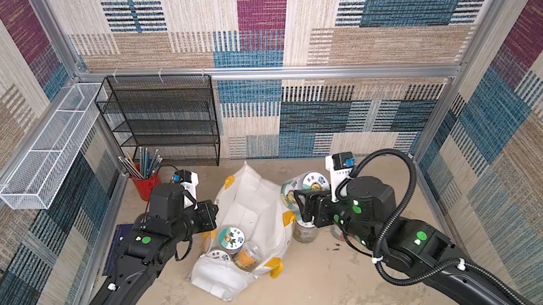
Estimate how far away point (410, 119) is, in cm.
113.5
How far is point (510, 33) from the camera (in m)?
0.80
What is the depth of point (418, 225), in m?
0.49
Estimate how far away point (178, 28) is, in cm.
85.8
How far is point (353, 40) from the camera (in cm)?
90.2
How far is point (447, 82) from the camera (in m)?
1.01
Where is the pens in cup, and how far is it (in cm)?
(143, 167), 106.4 cm
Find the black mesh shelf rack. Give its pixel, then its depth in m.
(172, 119), 1.115 m
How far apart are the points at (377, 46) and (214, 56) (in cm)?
49.1
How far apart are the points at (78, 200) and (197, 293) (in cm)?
48.0
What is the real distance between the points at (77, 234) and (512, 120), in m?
1.27
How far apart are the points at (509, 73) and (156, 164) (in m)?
1.06
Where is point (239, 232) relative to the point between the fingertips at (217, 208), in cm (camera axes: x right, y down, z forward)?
4.8, 8.0, 14.2
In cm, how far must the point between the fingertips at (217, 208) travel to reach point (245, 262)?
18.8
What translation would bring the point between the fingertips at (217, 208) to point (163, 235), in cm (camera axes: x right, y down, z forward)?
-7.3, 3.8, -20.3
